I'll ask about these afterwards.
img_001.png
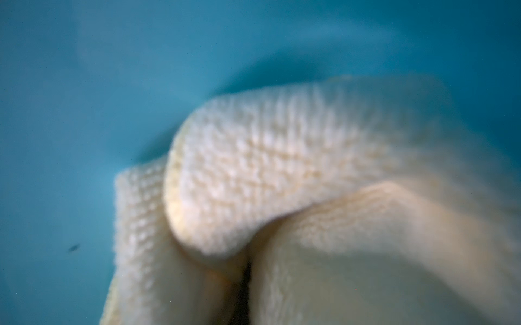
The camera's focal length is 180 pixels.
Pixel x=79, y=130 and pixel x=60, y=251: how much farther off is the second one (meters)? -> 0.024 m behind.
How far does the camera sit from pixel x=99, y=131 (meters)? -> Looks like 0.063 m.
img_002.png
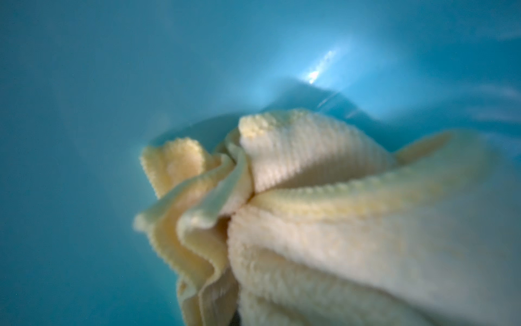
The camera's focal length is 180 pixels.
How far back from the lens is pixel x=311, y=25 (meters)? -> Maybe 0.064 m.
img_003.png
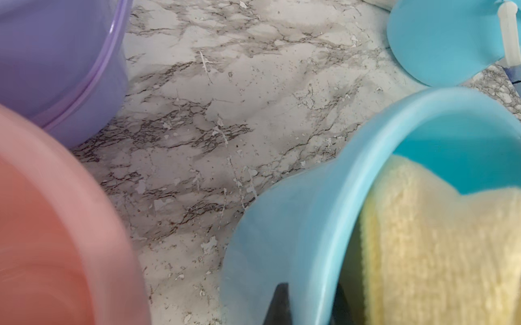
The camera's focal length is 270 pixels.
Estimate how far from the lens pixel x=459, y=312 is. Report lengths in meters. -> 0.060 m, roughly.
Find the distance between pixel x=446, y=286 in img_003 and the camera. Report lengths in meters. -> I'd estimate 0.062 m.
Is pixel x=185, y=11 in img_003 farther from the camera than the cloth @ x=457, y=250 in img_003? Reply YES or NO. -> YES.
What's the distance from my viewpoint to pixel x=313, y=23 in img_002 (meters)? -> Close to 0.063 m.
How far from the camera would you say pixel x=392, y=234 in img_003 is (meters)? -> It's 0.071 m away.
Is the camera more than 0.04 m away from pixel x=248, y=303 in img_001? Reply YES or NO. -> YES.
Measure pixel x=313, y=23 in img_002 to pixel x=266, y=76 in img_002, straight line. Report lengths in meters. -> That's roughly 0.022 m.
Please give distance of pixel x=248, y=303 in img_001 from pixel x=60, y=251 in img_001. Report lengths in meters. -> The distance is about 0.093 m.
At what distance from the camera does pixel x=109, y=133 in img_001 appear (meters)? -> It's about 0.064 m away.
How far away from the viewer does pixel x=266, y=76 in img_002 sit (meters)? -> Looks like 0.071 m.
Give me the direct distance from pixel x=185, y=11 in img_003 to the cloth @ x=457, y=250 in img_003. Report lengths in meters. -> Approximately 0.391 m.
